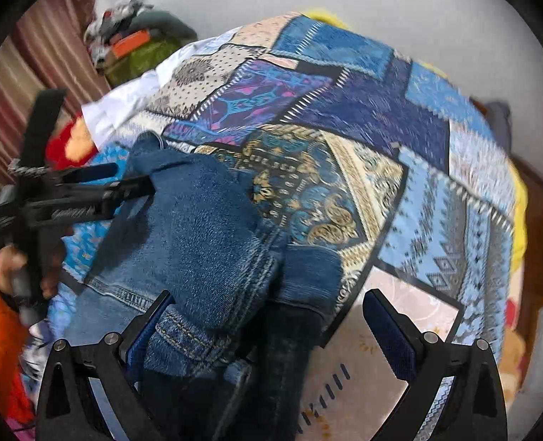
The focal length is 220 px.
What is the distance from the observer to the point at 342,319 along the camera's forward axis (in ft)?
0.50

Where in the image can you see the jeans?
(205,236)

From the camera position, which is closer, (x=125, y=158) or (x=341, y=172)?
(x=341, y=172)

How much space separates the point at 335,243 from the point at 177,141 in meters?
0.27

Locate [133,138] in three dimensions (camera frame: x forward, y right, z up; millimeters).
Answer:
(347, -272, 164)

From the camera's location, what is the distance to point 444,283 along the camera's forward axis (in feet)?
0.43

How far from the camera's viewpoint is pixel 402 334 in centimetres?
6.5

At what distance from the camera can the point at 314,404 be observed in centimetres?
12.2

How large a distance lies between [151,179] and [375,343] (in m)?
0.22

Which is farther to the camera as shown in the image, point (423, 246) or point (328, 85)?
point (328, 85)

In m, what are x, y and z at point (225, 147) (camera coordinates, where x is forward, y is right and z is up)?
(0.241, -0.053, 0.085)

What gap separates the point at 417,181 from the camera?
0.570 ft

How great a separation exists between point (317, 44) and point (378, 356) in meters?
0.55

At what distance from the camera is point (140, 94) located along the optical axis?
0.44m

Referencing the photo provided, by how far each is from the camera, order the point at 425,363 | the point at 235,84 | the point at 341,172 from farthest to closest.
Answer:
the point at 235,84, the point at 341,172, the point at 425,363

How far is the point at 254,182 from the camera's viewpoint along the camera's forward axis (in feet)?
0.68

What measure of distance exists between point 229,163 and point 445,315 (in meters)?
0.26

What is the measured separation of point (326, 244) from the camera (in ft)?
0.57
